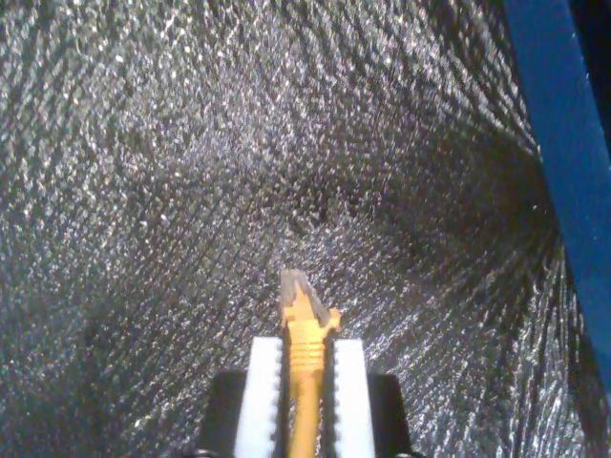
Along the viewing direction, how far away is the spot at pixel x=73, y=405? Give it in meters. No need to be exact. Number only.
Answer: 0.34
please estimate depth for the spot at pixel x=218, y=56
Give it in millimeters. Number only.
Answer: 368
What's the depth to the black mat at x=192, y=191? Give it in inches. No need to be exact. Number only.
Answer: 14
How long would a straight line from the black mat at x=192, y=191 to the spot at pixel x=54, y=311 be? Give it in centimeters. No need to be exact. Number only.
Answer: 11
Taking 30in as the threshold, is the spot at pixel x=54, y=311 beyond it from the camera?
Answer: No
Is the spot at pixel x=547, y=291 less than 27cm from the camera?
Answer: No
